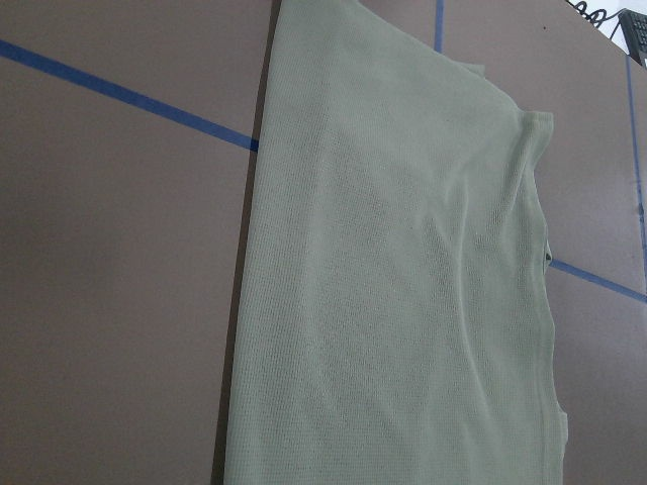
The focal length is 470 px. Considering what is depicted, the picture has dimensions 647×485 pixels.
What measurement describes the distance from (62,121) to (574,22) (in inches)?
27.17

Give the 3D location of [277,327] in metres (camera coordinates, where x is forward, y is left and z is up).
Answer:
(0.322, 0.032, -0.057)

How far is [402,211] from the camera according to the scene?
0.40 m

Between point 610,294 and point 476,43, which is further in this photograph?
point 610,294

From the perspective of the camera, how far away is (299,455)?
312mm

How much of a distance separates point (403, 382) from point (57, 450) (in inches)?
9.37

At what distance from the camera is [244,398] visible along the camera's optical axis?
30.0 cm

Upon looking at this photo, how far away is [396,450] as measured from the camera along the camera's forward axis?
1.160 ft

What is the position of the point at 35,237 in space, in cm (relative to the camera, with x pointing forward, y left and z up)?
(25.8, 15.8, 0.4)

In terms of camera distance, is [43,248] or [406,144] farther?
[406,144]

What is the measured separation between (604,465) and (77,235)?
54.0 centimetres

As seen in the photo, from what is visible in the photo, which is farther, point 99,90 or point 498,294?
point 498,294

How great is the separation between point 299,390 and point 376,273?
4.34 inches

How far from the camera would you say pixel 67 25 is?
29.0cm

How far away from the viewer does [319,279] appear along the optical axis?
34.6 cm

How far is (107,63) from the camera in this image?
0.30 metres

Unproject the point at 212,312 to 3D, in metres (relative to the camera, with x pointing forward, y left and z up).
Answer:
(0.302, 0.071, -0.043)

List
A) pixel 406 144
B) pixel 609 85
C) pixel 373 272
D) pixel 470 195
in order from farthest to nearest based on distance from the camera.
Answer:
1. pixel 609 85
2. pixel 470 195
3. pixel 406 144
4. pixel 373 272

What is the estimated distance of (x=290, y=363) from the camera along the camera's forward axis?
0.32 meters

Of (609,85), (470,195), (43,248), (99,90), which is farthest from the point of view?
(609,85)

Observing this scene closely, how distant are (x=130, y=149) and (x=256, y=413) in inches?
7.33

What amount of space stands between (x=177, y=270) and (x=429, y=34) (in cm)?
35.9

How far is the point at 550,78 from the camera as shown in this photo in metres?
0.60
